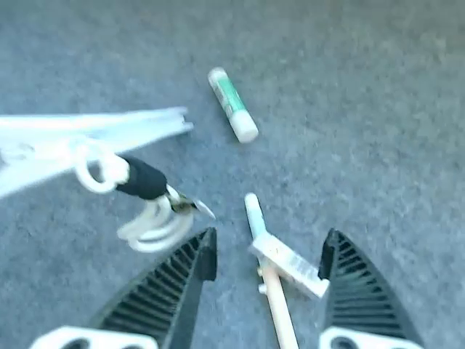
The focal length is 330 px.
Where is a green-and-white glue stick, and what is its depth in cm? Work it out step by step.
Pixel: (232, 113)
Opposite edges: (223, 109), (241, 100)
Apparent size = √((241 - 223)² + (109 - 100)²) = 20 px
Real size ≈ 1.9 cm
Distance = focal length · real size / apparent size = 330 · 1.9 / 20 = 31.4 cm
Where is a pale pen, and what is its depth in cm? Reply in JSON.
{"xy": [272, 279], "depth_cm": 23.8}
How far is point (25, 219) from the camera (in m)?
0.310
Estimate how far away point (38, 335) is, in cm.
26.1
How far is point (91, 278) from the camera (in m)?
0.273
